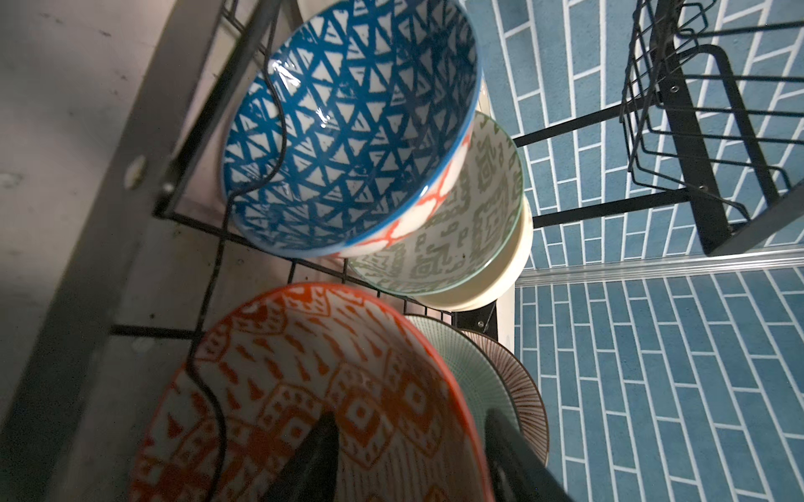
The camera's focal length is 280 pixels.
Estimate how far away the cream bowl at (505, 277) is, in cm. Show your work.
True size ≈ 7.9 cm
Opposite edges: (444, 309), (532, 227)
Size in pixels = √((532 - 444)² + (309 - 227)²) = 120 px
Depth = focal length × true size / size in pixels = 280 × 7.9 / 120 = 18.4 cm
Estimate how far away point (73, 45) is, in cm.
10.0
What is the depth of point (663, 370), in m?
0.59
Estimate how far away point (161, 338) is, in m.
0.11
